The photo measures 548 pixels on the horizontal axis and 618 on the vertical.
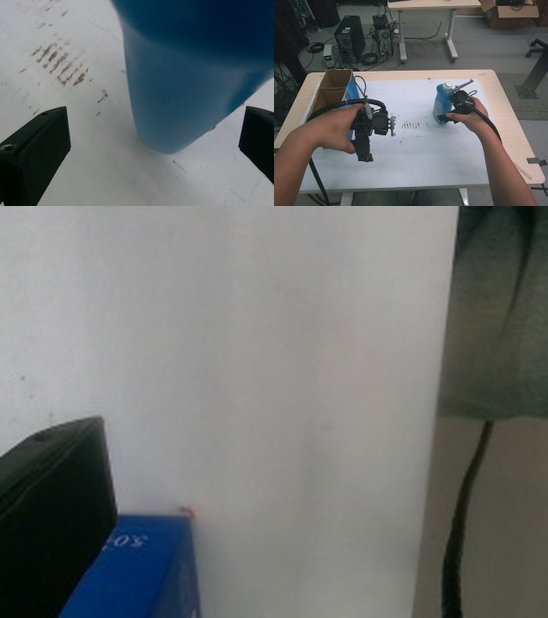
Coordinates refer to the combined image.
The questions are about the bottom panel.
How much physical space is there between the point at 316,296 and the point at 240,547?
16.1 centimetres

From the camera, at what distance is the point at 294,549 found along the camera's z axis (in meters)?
0.30

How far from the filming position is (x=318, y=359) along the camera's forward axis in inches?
10.09

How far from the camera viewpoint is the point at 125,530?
281 mm

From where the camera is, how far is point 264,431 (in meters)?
0.27

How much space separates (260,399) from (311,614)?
0.16 meters

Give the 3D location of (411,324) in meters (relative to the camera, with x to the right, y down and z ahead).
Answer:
(0.073, -0.046, 0.247)

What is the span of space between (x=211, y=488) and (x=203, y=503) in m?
0.01

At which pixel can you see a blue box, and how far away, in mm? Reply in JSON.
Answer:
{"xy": [129, 590], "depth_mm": 235}

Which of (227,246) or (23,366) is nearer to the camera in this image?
(227,246)

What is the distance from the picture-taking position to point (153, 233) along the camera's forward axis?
240 millimetres

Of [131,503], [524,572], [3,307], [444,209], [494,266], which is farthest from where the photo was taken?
[524,572]

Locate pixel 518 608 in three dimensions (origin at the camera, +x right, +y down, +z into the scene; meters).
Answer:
(0.596, 0.477, 1.110)

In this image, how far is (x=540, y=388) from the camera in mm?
365

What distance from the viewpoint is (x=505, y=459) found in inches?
38.51

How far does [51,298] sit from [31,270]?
0.054ft

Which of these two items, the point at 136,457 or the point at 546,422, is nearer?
the point at 136,457

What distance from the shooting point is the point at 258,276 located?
0.800 ft
